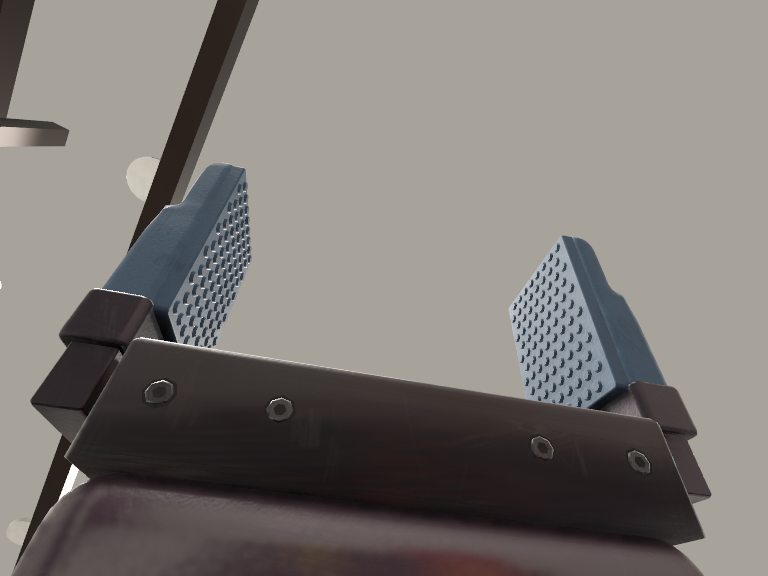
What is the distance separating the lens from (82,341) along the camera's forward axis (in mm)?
69

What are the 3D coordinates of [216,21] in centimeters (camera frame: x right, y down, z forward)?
(-137.0, -217.9, 324.6)

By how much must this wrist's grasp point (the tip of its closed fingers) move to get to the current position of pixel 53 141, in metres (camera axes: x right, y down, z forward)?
(-2.957, -1.296, 3.416)

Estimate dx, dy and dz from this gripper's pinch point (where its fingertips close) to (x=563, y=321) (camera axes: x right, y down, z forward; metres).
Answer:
(0.047, 0.023, -0.018)

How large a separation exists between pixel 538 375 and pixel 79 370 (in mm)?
112

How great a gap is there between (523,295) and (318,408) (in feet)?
0.323

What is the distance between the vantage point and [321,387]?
0.213ft

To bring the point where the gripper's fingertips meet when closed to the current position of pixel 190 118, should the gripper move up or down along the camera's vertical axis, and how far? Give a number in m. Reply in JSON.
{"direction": "up", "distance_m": 1.468}

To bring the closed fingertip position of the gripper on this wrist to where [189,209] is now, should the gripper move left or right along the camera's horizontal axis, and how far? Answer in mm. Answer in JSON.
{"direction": "left", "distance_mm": 50}

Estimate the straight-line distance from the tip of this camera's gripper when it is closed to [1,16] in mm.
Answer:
4749

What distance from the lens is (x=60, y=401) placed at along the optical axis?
0.062m

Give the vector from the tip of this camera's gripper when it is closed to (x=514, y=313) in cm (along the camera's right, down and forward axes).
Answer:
(4.3, 2.2, 1.3)

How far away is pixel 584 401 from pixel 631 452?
0.096 ft

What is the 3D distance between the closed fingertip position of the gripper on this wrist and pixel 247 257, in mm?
50

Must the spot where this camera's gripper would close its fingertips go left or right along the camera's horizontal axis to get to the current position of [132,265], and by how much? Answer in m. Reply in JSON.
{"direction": "left", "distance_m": 0.055}

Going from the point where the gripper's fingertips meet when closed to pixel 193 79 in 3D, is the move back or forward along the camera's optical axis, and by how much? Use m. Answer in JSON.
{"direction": "forward", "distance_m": 3.240}

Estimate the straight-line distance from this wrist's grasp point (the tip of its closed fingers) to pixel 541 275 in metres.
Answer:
0.048

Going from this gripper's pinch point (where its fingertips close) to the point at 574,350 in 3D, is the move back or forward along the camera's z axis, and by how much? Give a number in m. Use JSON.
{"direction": "back", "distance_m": 0.026}

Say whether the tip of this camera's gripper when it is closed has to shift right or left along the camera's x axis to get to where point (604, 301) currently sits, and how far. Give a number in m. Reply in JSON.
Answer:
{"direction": "right", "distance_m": 0.054}

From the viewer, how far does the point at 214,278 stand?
10.2 cm
